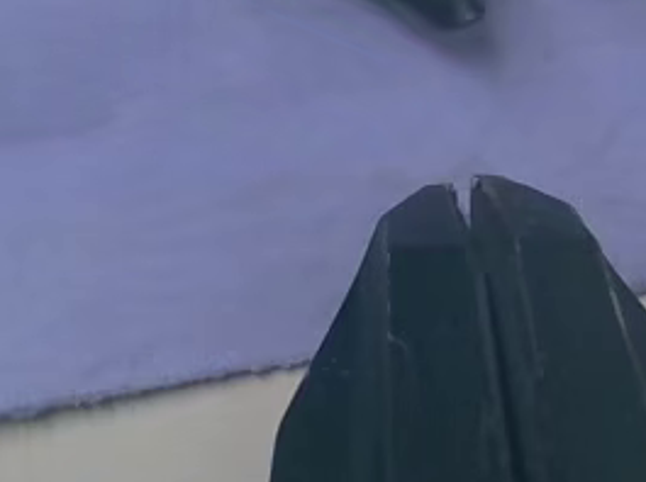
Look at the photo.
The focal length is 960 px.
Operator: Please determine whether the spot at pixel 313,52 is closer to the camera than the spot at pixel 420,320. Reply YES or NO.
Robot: NO
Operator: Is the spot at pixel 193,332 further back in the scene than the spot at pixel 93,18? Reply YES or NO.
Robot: NO
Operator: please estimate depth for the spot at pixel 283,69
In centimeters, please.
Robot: 11.4 centimeters
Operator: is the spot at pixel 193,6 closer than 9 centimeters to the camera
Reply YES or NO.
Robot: NO
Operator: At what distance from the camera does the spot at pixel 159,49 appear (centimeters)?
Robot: 11.7 centimeters
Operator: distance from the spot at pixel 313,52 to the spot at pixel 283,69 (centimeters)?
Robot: 0.4 centimeters
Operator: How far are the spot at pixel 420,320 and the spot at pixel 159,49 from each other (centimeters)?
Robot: 6.2 centimeters
